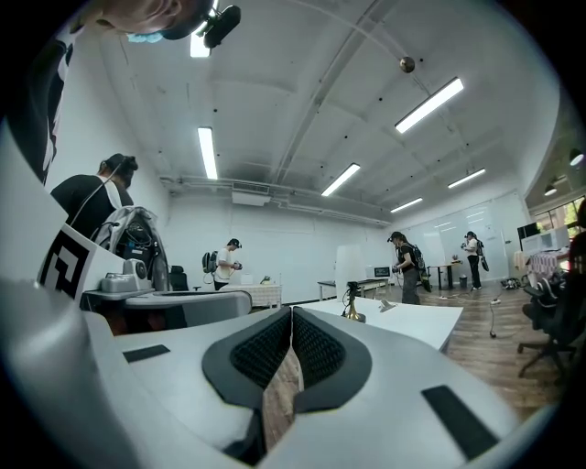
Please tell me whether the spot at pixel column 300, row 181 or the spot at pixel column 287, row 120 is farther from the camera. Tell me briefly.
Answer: the spot at pixel column 300, row 181
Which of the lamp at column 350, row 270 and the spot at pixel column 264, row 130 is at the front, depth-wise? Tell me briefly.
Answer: The lamp at column 350, row 270.
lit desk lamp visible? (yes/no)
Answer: no
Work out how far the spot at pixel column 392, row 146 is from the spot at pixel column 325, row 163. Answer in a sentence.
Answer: That's roughly 1.7 meters.
